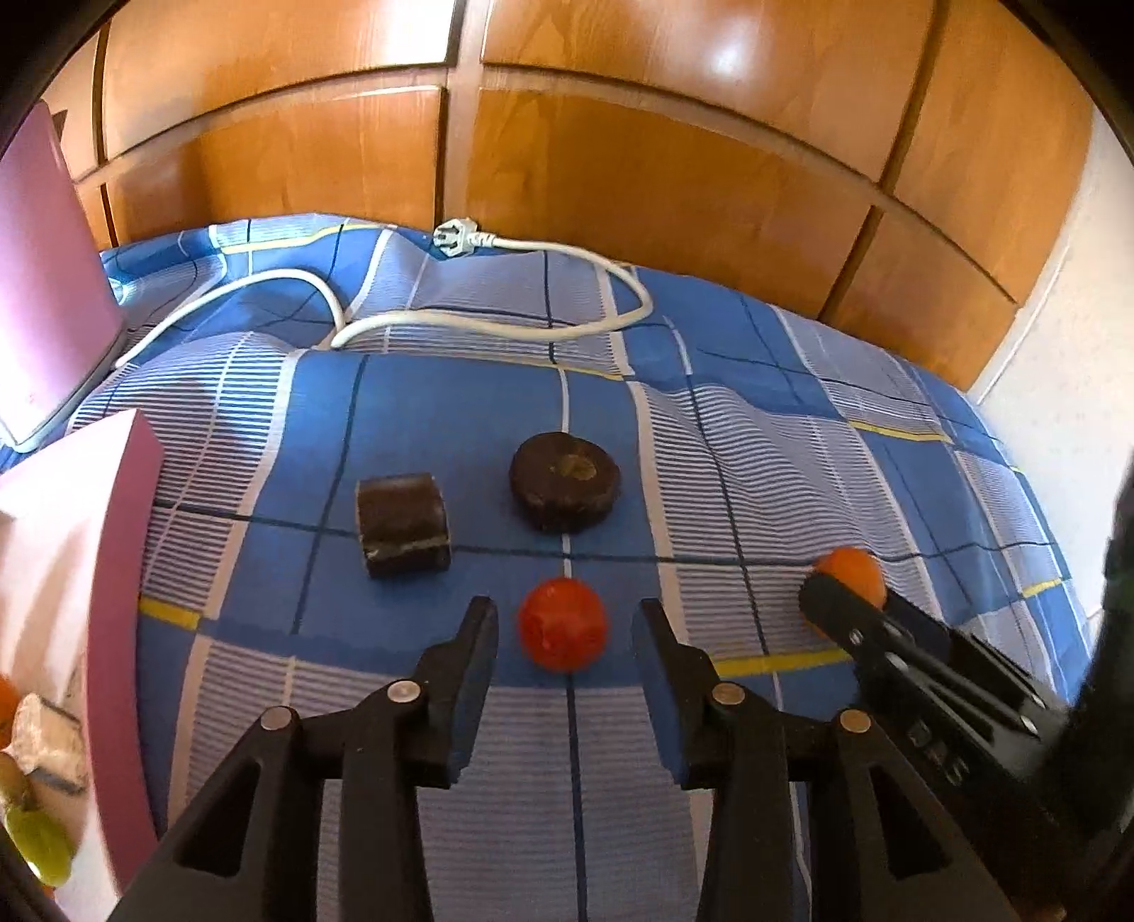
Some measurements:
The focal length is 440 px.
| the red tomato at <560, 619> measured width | 3 centimetres |
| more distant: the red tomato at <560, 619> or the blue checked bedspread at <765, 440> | The blue checked bedspread |
